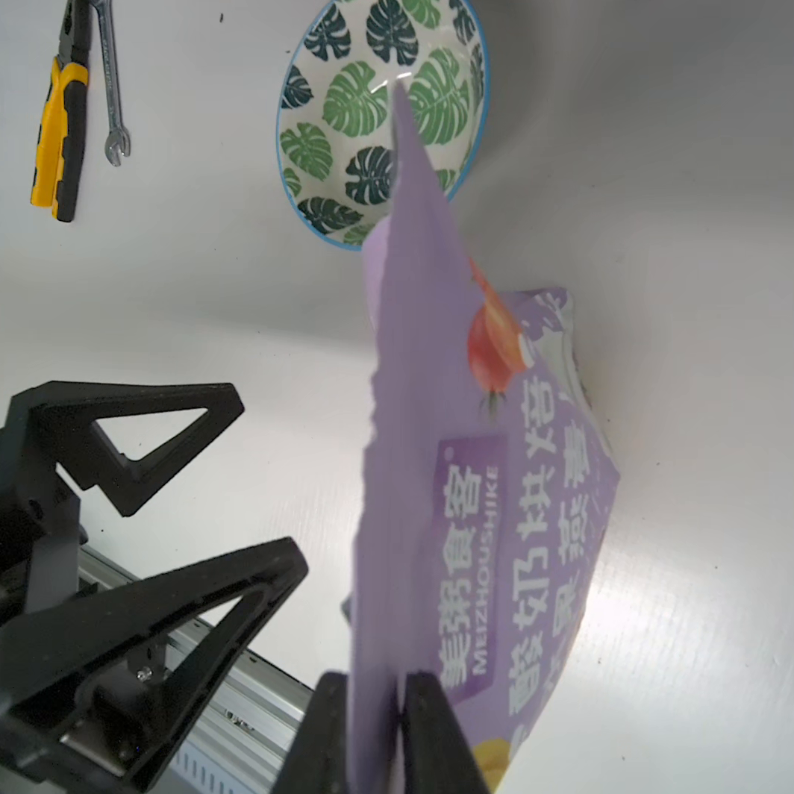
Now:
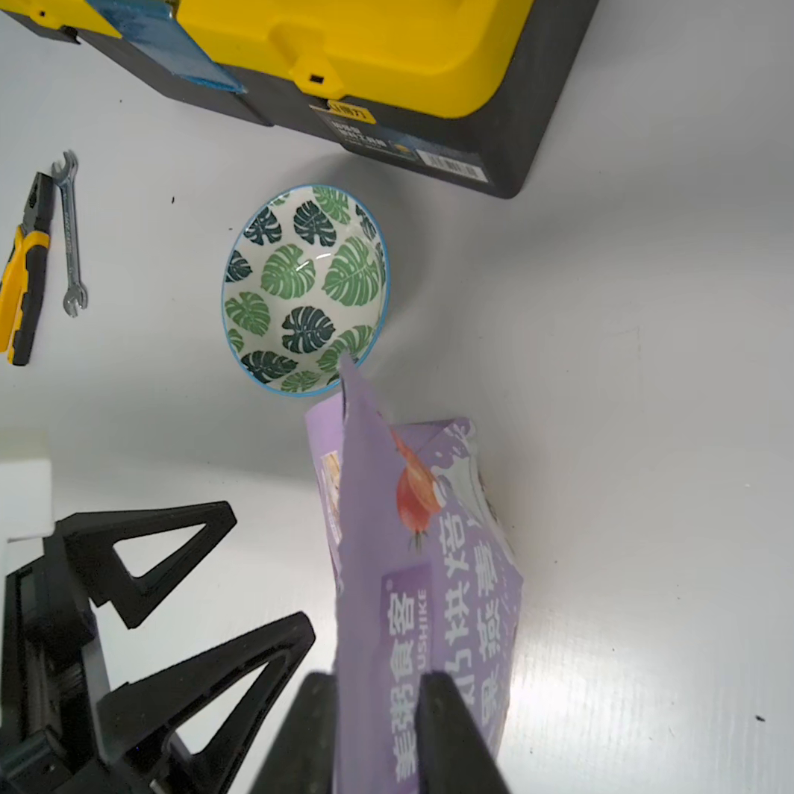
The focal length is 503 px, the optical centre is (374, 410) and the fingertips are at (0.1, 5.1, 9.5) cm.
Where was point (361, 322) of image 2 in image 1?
[442, 165]
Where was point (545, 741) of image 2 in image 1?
[618, 653]
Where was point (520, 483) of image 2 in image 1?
[621, 369]
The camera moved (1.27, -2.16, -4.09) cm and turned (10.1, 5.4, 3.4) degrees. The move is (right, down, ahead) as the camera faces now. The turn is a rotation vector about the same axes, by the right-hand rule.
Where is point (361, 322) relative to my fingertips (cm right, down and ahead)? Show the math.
Match in image 1: (442, 165)
Lens distortion: small, but non-square pixels can throw off triangulation
Depth ≈ 34.3 cm
Right of the camera ≈ -0.9 cm
Down from the camera ≈ -5.6 cm
From the fingertips = (right, down, depth) − fingertips = (-0.9, -5.6, 34.3) − (0.1, 5.1, 9.5) = (-1.0, -10.7, 24.8) cm
Between the fingers? no
